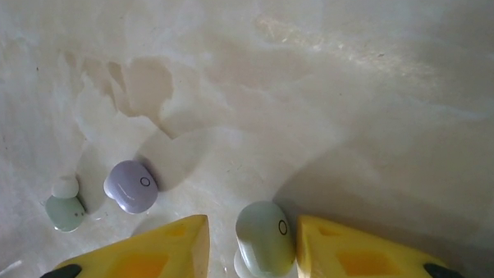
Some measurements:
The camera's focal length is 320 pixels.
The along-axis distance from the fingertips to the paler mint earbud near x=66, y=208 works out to 5.4 cm.
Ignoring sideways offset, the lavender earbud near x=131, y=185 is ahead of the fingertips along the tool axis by 2.9 cm.
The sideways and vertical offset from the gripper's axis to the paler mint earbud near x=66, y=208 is 9.3 cm left and 4.2 cm down.
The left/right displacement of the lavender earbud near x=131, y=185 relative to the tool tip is 4.6 cm left.
